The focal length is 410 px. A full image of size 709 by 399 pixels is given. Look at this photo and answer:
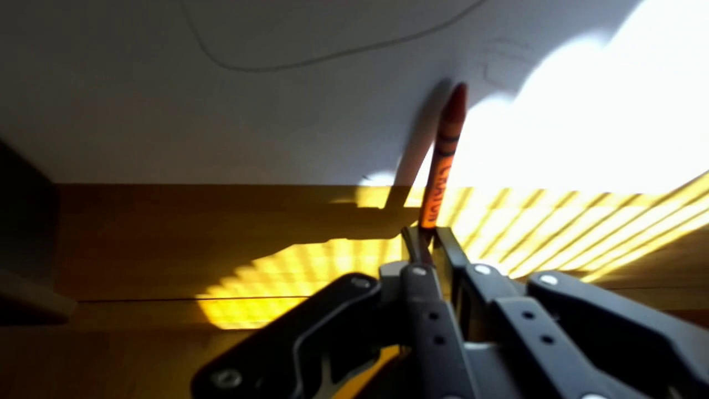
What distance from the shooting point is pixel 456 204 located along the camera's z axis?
7.05 inches

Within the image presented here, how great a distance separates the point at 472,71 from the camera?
0.11m

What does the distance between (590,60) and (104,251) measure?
0.778ft

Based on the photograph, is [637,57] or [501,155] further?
[501,155]

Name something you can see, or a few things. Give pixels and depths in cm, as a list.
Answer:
- red-orange crayon (441,161): 13.0 cm

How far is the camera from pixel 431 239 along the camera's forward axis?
6.34 inches

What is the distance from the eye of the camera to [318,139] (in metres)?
0.13

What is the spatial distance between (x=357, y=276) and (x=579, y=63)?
8.3 centimetres

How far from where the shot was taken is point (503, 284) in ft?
0.39

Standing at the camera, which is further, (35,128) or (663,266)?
(663,266)

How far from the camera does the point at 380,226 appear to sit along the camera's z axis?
0.20 m

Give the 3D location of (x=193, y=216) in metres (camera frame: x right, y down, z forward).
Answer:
(-0.073, 0.006, 0.183)

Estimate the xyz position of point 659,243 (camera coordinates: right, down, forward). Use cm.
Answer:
(17.3, 2.3, 23.2)

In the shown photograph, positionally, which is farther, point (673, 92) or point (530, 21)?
point (673, 92)

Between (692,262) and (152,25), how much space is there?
1.073 feet

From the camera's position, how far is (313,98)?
115mm

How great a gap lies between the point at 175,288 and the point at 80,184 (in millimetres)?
162

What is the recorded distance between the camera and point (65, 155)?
137mm
